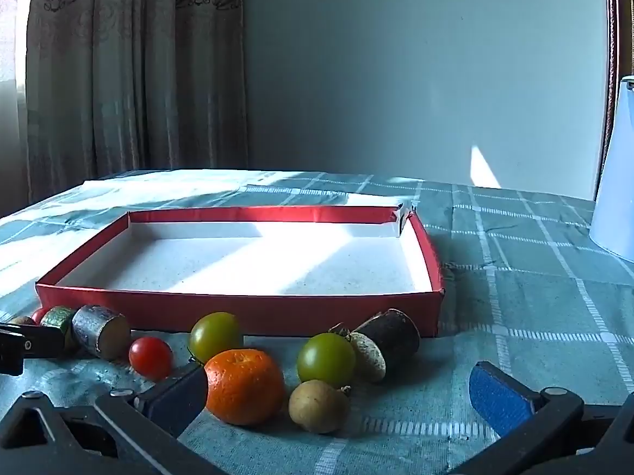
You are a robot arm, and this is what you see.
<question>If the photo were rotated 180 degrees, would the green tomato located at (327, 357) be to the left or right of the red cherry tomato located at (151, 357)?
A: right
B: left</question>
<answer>B</answer>
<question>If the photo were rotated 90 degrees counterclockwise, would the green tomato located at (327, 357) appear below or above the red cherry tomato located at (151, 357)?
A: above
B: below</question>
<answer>A</answer>
